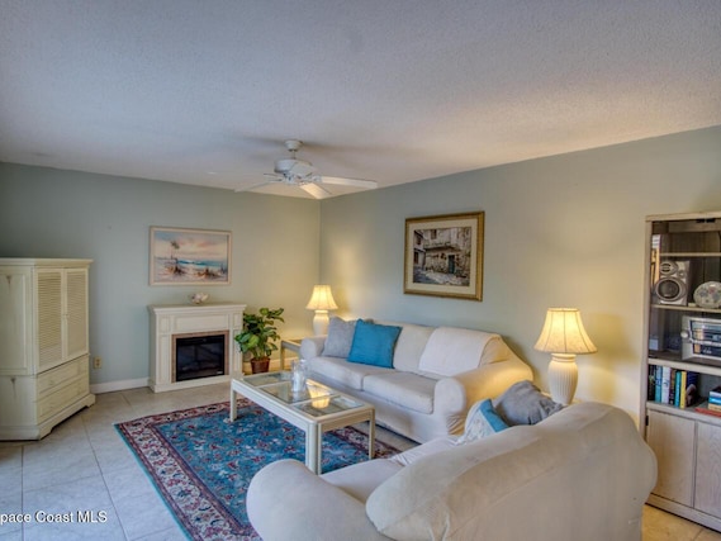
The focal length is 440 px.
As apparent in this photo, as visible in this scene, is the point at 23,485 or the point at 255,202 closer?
the point at 23,485

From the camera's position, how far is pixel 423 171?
4386 millimetres

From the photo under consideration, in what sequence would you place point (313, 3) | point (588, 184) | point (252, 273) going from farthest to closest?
point (252, 273) → point (588, 184) → point (313, 3)

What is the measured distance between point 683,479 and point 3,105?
4.70 metres

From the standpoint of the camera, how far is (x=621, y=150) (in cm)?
331

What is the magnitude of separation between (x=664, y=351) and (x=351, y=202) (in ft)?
12.6

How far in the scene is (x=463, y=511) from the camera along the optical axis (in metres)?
1.27

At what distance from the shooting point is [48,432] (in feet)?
11.7

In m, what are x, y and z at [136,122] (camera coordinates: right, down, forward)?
(-1.51, -0.99, 2.87)

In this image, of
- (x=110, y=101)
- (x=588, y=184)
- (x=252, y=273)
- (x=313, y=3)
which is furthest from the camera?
(x=252, y=273)

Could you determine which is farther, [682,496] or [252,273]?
[252,273]

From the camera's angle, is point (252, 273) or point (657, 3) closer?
point (657, 3)

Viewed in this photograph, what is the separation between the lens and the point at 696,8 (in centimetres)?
158

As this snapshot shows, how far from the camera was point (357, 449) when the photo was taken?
11.4ft

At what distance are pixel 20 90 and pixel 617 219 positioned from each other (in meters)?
3.97

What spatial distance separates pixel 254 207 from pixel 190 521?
405cm

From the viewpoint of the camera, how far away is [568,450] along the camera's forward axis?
5.38 ft

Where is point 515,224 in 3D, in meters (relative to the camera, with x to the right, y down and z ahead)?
(1.38, -0.41, 3.97)

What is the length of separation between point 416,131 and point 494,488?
7.65 ft

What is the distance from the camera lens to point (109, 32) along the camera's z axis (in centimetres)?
175

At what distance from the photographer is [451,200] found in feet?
14.8

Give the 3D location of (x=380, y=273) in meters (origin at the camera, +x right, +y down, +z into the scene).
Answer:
(0.24, 0.03, 5.36)

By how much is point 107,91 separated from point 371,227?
3502 mm
